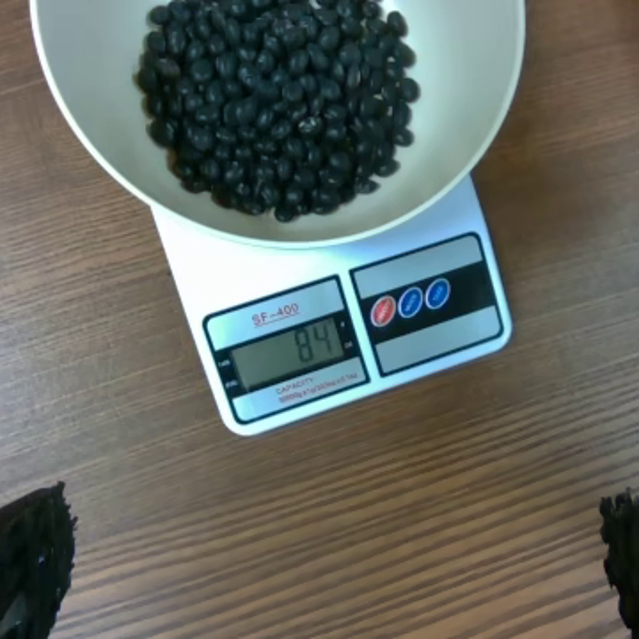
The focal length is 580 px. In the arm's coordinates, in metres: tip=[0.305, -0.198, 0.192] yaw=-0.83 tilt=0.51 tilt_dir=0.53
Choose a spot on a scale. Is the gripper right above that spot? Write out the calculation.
Scale: at (432, 347)
Spot straight below the gripper: (307, 404)
Gap right in the picture ~ 0.062 m
Gap up in the picture ~ 0.028 m
Picture right, in the arm's axes = (cos(yaw), sin(yaw)) = (cos(-0.83), sin(-0.83)) = (0.675, -0.738)
Picture up, in the arm's axes = (-sin(yaw), cos(yaw)) = (0.738, 0.675)
Move = gap right * picture right + gap up * picture up = 0.062 * (0.675, -0.738) + 0.028 * (0.738, 0.675) = (0.063, -0.027) m
Target = tip + move = (0.305, -0.198) + (0.063, -0.027) = (0.368, -0.225) m
Length of the move = sqrt(0.063**2 + (-0.027)**2) = 0.069 m
Lined up (within 0.02 m)? 0.069 >= 0.02, so no
